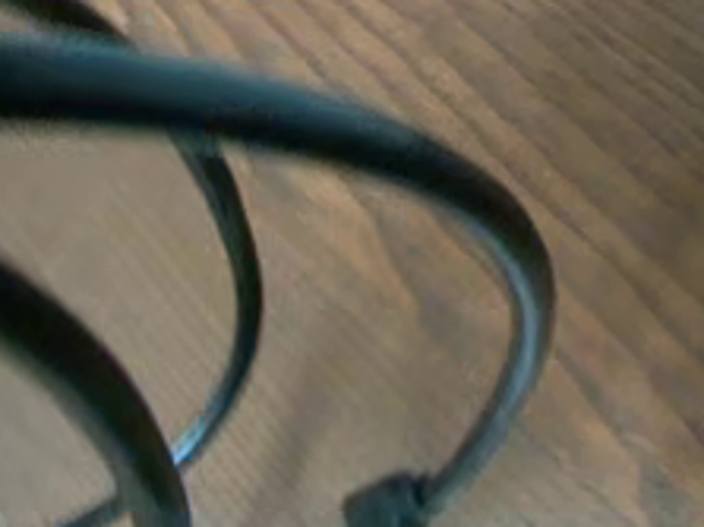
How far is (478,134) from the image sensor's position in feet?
0.984

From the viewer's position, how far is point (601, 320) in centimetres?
25.7

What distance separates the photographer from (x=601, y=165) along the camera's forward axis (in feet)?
0.906

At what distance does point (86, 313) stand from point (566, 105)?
168 mm

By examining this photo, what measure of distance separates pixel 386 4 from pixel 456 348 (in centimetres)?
12.4

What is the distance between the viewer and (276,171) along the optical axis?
332 mm

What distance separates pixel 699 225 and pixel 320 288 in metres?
0.111

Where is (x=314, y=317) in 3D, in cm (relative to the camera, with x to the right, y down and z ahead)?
(-1.0, 1.6, 30.2)

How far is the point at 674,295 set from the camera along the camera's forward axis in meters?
0.250

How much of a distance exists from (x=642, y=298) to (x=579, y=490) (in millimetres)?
52

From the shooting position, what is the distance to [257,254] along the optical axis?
322mm

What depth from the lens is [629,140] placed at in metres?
0.275

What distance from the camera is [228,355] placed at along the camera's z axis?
12.25 inches

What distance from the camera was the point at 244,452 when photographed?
29.4 centimetres

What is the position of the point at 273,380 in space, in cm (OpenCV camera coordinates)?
(-2.2, 3.4, 30.0)

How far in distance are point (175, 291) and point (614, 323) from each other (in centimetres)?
14.3

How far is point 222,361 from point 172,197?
0.066 metres

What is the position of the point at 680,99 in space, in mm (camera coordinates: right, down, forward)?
(89, -44, 272)
